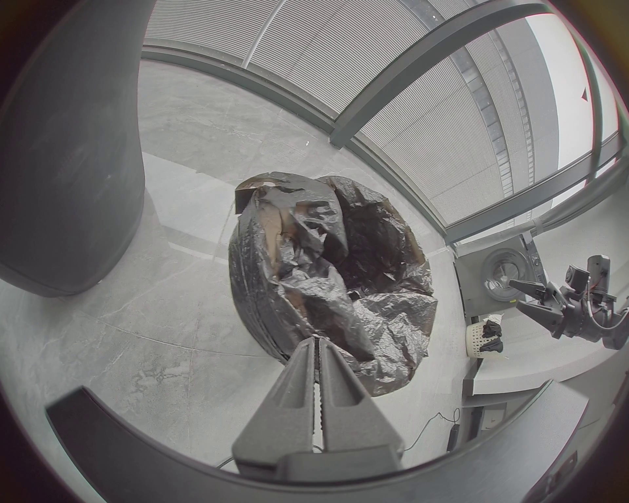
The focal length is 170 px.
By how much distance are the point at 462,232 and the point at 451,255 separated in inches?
11.15

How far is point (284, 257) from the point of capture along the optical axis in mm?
97

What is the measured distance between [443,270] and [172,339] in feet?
5.00

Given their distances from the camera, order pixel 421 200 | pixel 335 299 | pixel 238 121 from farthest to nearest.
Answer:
pixel 421 200
pixel 238 121
pixel 335 299

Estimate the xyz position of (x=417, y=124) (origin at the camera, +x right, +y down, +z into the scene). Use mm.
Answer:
(544, -676, 683)

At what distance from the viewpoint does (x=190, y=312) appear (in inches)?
9.49

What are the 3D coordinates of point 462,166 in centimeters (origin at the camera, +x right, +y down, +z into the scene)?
(98.7, -57.3, 82.9)

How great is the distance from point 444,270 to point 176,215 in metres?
1.58

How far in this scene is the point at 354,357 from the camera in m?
0.10

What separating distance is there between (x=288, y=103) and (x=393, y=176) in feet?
2.38

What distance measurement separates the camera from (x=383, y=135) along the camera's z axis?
78.5 centimetres

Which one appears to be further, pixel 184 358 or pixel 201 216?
pixel 201 216

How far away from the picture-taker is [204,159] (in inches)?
13.52

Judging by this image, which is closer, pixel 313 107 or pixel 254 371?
pixel 254 371

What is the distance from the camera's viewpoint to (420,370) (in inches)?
21.77

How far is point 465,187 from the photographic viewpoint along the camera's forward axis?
0.98m

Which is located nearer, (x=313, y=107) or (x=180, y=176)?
(x=180, y=176)

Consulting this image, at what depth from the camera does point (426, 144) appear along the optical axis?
776 millimetres

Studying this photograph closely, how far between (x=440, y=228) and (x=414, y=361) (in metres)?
1.63

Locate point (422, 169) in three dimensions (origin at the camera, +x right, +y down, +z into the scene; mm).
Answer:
(709, -547, 938)

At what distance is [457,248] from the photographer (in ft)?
5.01

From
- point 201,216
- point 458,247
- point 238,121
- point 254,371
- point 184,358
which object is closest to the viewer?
point 184,358
